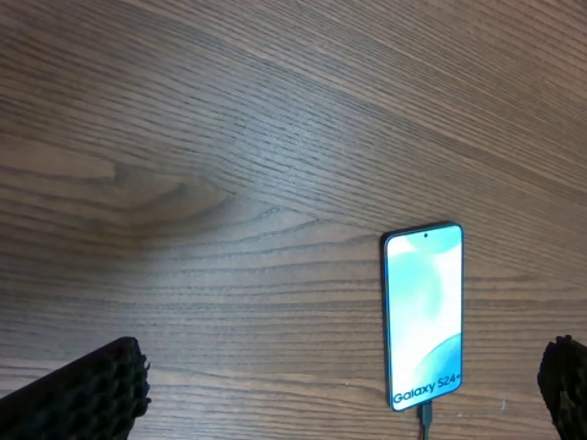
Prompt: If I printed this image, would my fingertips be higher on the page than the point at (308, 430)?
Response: Yes

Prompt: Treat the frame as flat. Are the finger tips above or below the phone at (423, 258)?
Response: Below

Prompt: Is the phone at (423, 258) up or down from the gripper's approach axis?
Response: Down

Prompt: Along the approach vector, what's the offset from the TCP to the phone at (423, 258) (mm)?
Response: 202 millimetres

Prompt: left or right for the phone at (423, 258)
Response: Right

